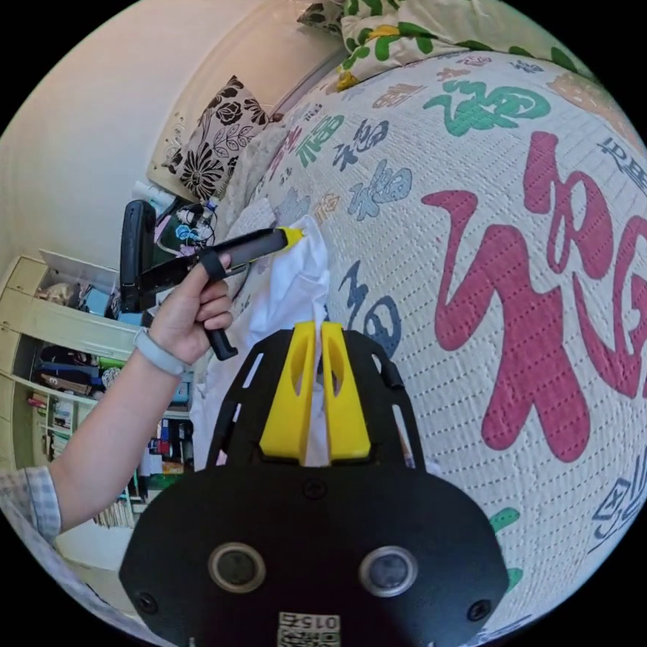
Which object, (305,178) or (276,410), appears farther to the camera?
(305,178)

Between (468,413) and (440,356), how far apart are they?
3.8cm

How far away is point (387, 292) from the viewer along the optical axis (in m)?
0.155

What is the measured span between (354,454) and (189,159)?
1.190 meters

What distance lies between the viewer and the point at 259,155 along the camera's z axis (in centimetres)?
52.2

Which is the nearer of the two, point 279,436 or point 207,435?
point 279,436

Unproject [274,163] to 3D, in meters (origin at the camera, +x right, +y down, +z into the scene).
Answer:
(-0.140, -0.469, 0.498)

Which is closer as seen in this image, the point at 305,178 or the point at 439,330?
the point at 439,330

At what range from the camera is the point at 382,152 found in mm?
192

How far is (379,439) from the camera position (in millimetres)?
60

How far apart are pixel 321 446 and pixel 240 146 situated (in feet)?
3.457

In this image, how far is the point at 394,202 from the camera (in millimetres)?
168

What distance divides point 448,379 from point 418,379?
0.019m

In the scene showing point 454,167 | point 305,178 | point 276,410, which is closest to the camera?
point 276,410

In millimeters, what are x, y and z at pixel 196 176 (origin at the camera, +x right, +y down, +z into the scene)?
(-598, -707, 737)

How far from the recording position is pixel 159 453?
1427 millimetres

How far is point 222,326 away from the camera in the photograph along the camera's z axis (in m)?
0.214

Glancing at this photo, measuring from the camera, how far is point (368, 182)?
20.1 centimetres

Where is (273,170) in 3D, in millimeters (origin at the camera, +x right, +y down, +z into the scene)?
(-139, -430, 487)

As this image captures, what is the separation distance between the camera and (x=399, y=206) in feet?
0.535

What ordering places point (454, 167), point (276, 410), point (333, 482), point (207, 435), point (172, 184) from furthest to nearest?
point (172, 184), point (207, 435), point (454, 167), point (276, 410), point (333, 482)

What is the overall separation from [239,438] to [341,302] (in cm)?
15.1

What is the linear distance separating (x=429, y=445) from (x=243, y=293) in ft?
1.318
